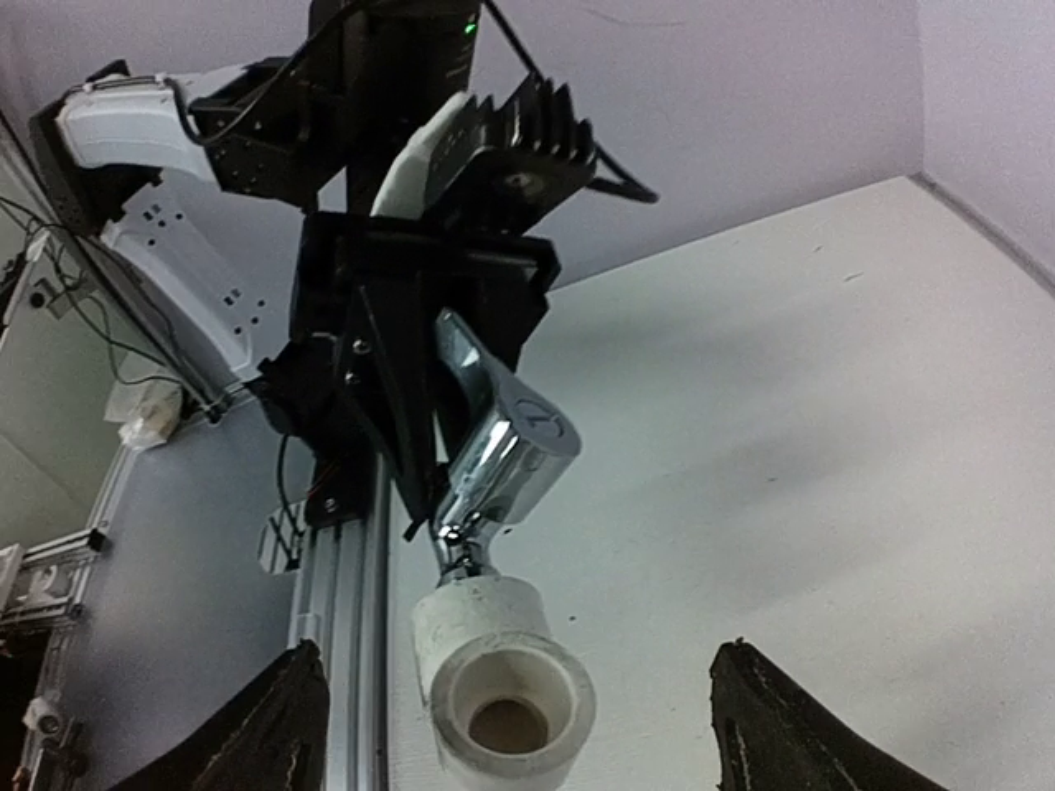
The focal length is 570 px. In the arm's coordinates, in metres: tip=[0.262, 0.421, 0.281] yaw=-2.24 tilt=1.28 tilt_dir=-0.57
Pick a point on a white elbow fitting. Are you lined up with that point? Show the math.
White elbow fitting: at (495, 676)
Going straight down, the gripper lands at: (558, 705)
Error right in the image ≈ -0.014 m
Error up in the image ≈ 0.008 m
Image right, in the arm's axes = (cos(yaw), sin(yaw)) = (cos(-2.24), sin(-2.24)) = (-0.620, -0.784)
Image up, in the arm's axes = (-sin(yaw), cos(yaw)) = (0.784, -0.620)
Move = error right × image right + error up × image up = -0.014 × (-0.620, -0.784) + 0.008 × (0.784, -0.620) = (0.015, 0.006) m
New position = tip + move = (0.262, 0.421) + (0.015, 0.006) = (0.277, 0.427) m
Length of the move = √(0.015² + 0.006²) = 0.016 m
Lined up (within 0.02 m)? 0.016 < 0.02, so yes
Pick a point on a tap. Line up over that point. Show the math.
Tap: at (503, 445)
Going straight down, the gripper lands at: (558, 705)
Error right in the image ≈ -0.009 m
Error up in the image ≈ 0.067 m
Image right, in the arm's axes = (cos(yaw), sin(yaw)) = (cos(-2.24), sin(-2.24)) = (-0.620, -0.784)
Image up, in the arm's axes = (-sin(yaw), cos(yaw)) = (0.784, -0.620)
Move = error right × image right + error up × image up = -0.009 × (-0.620, -0.784) + 0.067 × (0.784, -0.620) = (0.058, -0.034) m
New position = tip + move = (0.262, 0.421) + (0.058, -0.034) = (0.320, 0.387) m
Length of the move = √(0.058² + (-0.034)²) = 0.067 m
Lined up to begin with (within 0.02 m)? 0.067 ≥ 0.02, so no
